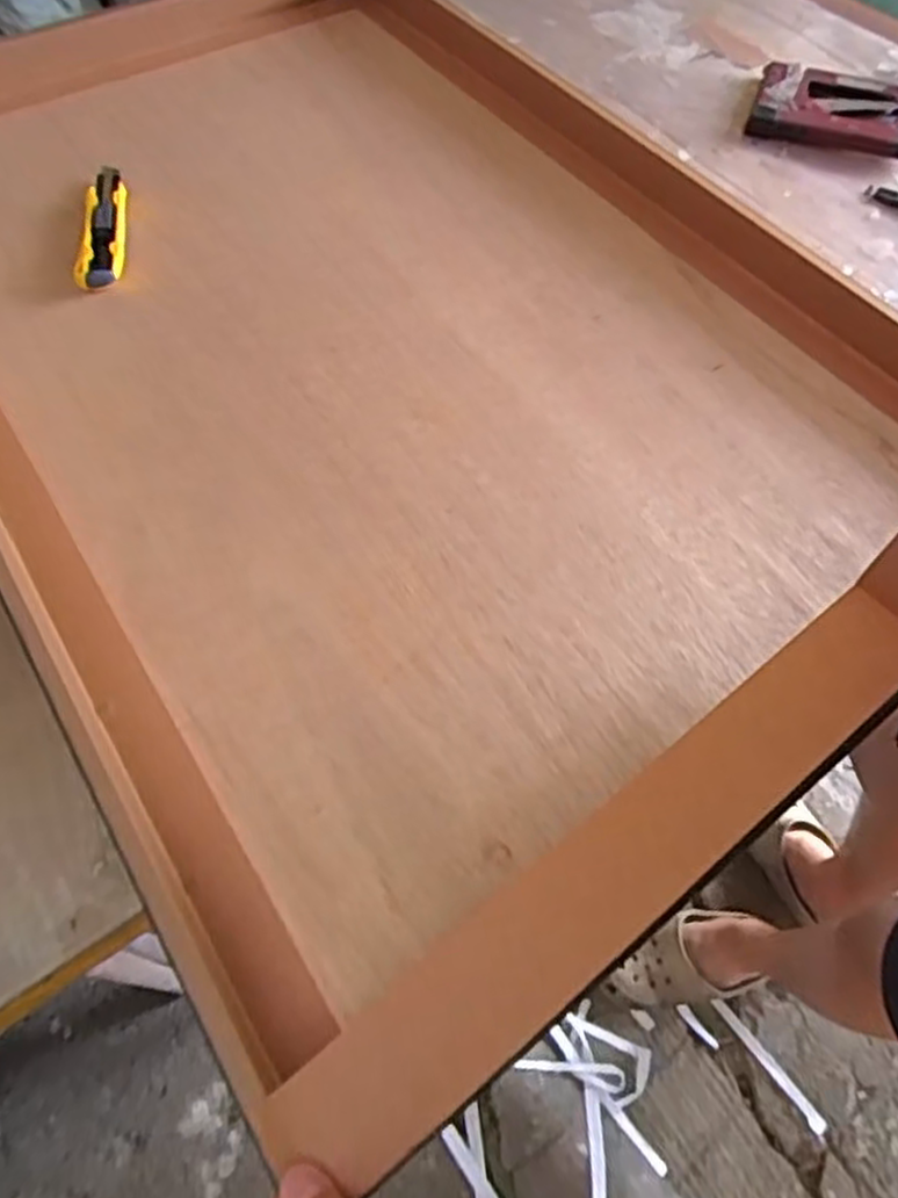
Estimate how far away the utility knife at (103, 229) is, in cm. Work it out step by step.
Opposite edges: (114, 168), (91, 291)
Physical size across the view ≈ 10.7 cm
Size in the image = √((114 − 91)² + (291 − 168)²) = 125 px
Focal length ≈ 800 px
Depth = focal length × physical size ÷ size in the image = 800 × 10.7 ÷ 125 = 68.5 cm
